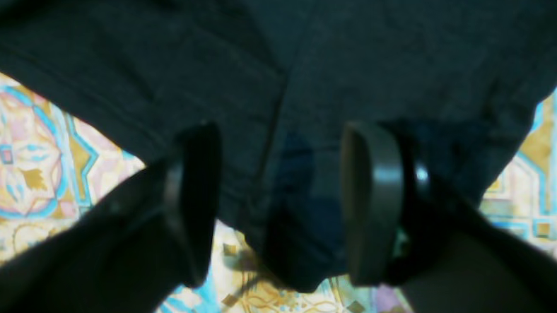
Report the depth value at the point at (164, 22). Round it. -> The depth is 20 centimetres.
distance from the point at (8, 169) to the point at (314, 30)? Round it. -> About 22 centimetres apart.
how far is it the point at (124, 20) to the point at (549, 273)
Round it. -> I'd say 21 centimetres.
